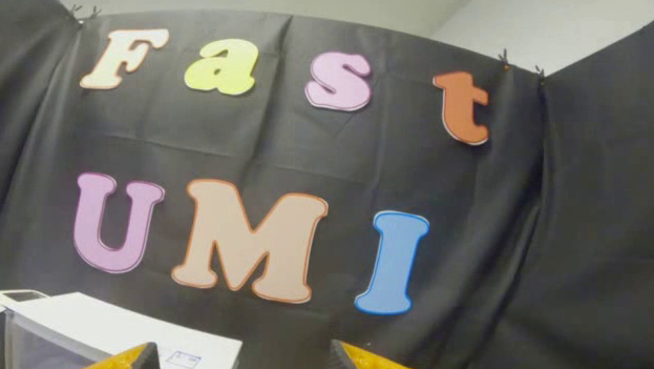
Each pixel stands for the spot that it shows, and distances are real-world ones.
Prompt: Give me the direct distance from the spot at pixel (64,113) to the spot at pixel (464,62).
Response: 133.7 centimeters

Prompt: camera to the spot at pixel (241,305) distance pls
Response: 75.6 centimeters

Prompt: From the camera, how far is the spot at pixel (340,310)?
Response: 78.8 centimeters

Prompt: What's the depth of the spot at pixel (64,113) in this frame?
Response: 79.9 centimeters

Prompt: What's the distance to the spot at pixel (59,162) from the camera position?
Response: 77.0 centimeters

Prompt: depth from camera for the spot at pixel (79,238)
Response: 73.4 centimeters

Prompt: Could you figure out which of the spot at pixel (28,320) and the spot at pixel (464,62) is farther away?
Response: The spot at pixel (464,62)

